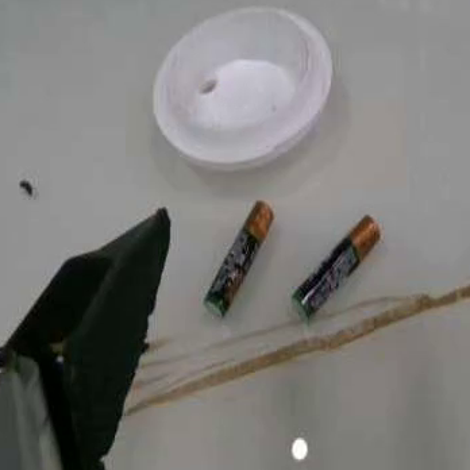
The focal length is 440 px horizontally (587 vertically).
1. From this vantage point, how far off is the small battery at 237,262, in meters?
Roughly 0.167m from the viewpoint.
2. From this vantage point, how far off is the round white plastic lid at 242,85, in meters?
Roughly 0.225m from the viewpoint.
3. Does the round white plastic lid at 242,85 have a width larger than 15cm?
No
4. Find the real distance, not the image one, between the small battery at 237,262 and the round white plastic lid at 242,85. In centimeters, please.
roughly 8.7cm
